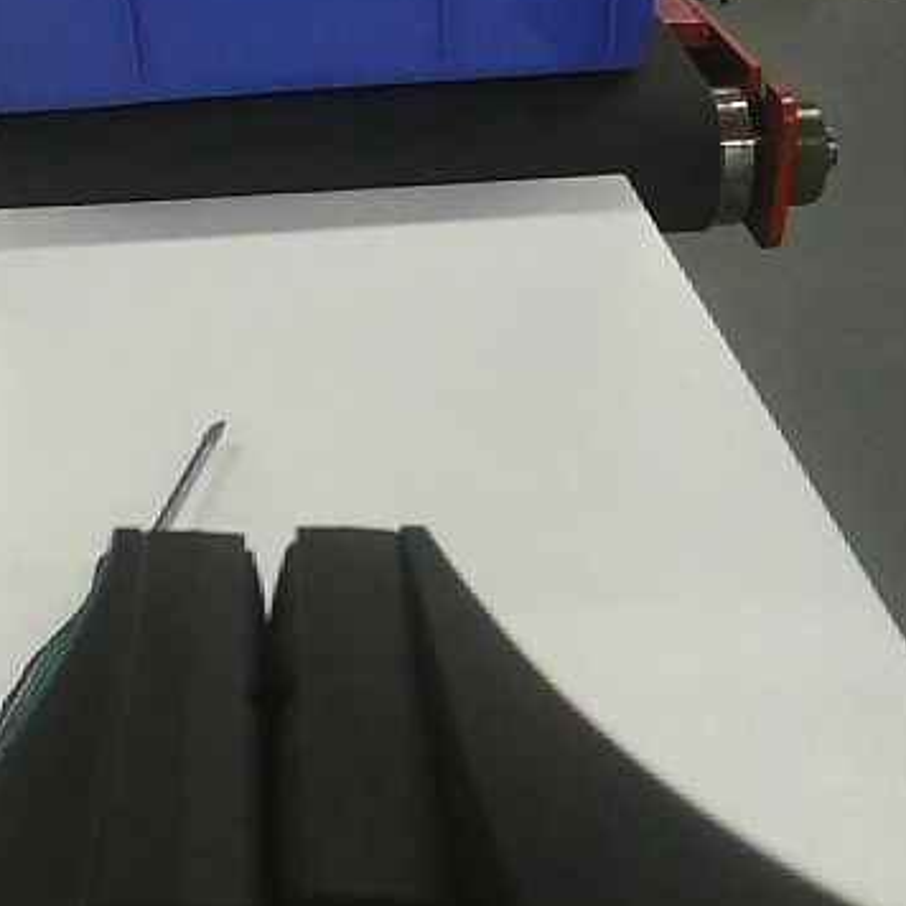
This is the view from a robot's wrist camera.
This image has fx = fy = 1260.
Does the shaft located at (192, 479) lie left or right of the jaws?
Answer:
Left
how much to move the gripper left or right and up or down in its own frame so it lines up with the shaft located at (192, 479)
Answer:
2.8 centimeters left / 17.7 centimeters down
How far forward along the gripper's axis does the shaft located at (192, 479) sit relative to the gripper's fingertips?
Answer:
33.3 centimeters
